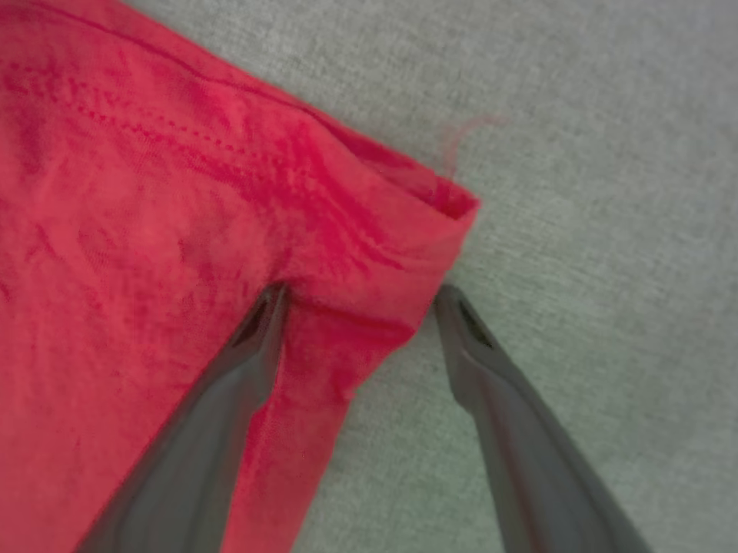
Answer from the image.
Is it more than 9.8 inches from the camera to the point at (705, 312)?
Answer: No
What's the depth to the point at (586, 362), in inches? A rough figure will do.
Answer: Maybe 4 inches.
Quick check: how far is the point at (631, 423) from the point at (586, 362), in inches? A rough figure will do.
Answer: I'd say 1 inch.
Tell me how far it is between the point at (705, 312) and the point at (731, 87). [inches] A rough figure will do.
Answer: They're about 2 inches apart.
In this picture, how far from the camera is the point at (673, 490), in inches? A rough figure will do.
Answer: I'd say 4 inches.
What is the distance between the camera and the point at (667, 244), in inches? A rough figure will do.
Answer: It's roughly 4 inches from the lens.
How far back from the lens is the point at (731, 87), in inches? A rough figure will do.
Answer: About 4 inches from the camera.
